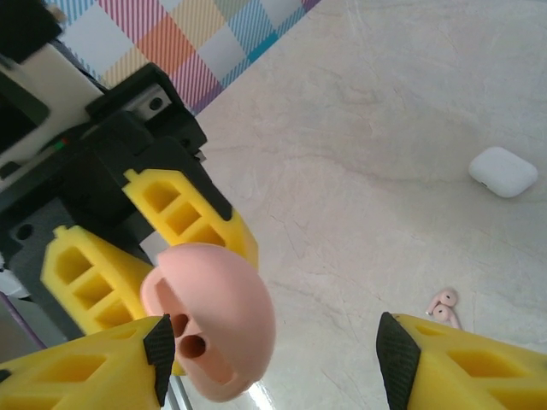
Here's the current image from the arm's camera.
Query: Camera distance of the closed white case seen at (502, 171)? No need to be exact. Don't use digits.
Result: thirty-five centimetres
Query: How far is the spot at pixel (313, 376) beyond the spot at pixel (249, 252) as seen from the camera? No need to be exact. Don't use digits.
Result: twenty-four centimetres
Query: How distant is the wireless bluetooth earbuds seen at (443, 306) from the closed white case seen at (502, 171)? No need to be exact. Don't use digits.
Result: sixteen centimetres
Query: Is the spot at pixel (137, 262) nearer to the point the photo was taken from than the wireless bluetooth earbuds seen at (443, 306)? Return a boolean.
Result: true
